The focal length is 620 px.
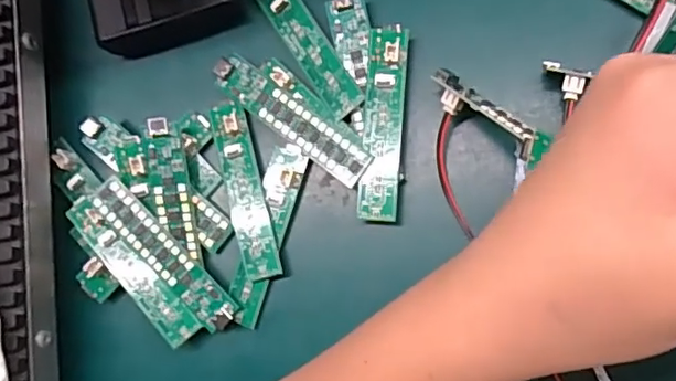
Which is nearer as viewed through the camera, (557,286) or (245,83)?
(557,286)

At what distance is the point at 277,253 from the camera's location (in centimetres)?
28.4

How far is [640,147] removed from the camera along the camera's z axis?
12.4 centimetres

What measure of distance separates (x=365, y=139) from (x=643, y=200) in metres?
0.162

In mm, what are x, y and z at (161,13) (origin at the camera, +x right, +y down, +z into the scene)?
(-78, -78, 299)

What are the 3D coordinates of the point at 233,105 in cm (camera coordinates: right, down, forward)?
(-4.7, -3.8, 30.0)

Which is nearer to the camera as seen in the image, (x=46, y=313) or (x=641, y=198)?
(x=641, y=198)

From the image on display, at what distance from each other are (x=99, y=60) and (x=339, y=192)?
0.138 metres

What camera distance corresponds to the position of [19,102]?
298mm

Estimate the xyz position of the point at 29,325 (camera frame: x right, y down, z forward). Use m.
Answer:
(-0.134, 0.060, 0.282)

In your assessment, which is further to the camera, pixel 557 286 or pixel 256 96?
pixel 256 96

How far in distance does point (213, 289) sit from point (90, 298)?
0.063 metres

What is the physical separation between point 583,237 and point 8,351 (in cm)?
24.8

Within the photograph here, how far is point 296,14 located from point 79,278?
0.522 feet

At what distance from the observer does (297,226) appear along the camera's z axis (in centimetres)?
28.9

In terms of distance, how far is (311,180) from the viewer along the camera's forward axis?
289 millimetres

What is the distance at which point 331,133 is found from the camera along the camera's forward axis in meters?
0.279

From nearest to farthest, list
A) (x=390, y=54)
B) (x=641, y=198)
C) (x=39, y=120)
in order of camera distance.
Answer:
(x=641, y=198), (x=390, y=54), (x=39, y=120)

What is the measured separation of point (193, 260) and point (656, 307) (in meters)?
0.214

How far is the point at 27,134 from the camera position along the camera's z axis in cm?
29.9

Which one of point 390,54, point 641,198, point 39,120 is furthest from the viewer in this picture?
point 39,120

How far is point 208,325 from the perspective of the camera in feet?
0.938

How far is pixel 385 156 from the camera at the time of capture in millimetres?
273
